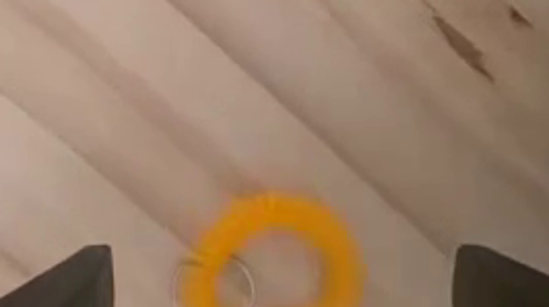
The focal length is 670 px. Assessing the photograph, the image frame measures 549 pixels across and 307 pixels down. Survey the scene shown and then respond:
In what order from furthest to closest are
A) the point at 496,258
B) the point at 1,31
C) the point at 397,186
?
the point at 397,186
the point at 1,31
the point at 496,258

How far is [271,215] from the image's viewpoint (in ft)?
0.673

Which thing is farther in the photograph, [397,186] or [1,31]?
[397,186]

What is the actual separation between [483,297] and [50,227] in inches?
5.42

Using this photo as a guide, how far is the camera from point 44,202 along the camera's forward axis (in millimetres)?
194

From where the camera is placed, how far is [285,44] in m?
0.205

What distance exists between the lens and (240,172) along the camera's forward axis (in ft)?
0.668

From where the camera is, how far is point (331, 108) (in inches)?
8.18

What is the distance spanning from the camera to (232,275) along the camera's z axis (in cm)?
20.4

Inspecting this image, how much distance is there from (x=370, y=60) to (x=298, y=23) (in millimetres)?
25

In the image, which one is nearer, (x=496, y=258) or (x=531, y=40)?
(x=496, y=258)

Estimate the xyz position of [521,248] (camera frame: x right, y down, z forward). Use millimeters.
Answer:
(78, 30, 219)

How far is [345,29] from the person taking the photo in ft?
0.682

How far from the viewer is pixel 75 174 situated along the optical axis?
19.6 centimetres

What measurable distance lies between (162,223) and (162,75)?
0.045 meters

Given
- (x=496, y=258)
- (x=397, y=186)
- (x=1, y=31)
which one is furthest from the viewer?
(x=397, y=186)

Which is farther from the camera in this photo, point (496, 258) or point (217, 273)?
point (217, 273)

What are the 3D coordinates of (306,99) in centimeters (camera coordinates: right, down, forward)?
(0.9, -1.6, 20.6)

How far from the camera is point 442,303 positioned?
0.216 metres

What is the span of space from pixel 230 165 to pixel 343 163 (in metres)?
0.035

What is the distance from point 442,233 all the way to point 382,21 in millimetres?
69

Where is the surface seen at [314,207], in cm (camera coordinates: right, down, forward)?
(1.2, 1.7, 20.7)

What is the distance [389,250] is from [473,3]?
0.082 metres
